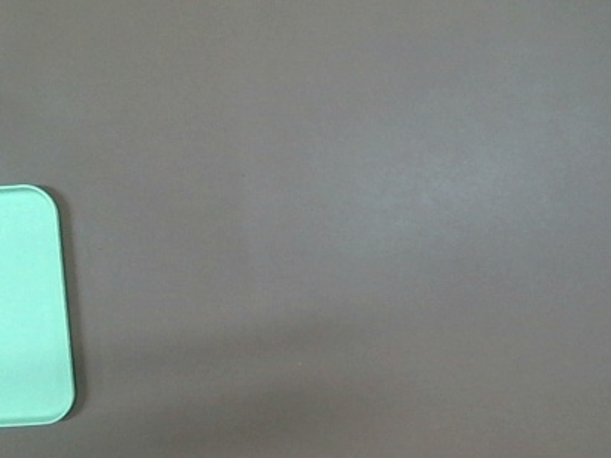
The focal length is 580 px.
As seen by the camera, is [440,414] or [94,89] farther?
[94,89]

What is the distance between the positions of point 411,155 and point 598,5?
259 millimetres

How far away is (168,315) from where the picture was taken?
64.7cm

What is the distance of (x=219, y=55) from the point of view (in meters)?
0.651

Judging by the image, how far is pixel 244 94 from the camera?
25.47 inches

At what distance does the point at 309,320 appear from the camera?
2.078 ft

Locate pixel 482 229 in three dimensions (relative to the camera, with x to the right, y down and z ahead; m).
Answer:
(0.194, 0.001, 0.619)

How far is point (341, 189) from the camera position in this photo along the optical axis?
0.635 m

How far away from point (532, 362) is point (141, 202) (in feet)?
1.531

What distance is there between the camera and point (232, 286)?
0.642 metres

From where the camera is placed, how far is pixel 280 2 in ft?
2.121

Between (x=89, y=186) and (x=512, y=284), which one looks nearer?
(x=512, y=284)

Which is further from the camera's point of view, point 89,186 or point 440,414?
point 89,186

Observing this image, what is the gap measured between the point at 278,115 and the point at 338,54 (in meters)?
0.092

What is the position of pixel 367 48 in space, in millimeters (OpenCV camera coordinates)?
(69, -195, 637)

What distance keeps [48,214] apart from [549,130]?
0.557 metres

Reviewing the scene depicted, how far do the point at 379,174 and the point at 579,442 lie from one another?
0.372m

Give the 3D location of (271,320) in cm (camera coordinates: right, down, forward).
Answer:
(-3.7, 10.2, 63.7)

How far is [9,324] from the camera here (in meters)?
0.657

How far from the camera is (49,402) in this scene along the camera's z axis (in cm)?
65.0

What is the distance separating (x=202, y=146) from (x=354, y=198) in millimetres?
176
